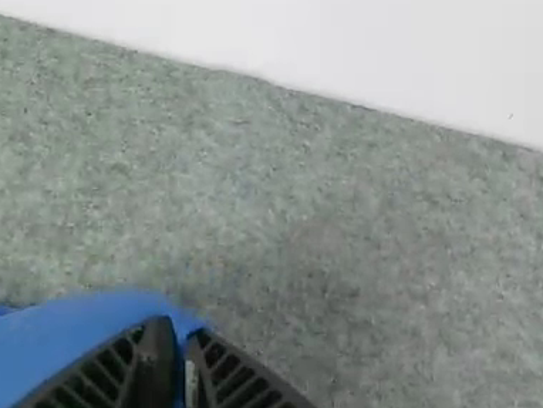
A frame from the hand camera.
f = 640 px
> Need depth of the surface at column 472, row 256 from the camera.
Approximately 45.6 cm.
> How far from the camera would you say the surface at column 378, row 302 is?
Approximately 41.8 cm.
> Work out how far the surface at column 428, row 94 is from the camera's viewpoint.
Approximately 47.5 cm.
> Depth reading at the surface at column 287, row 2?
Approximately 40.8 cm.
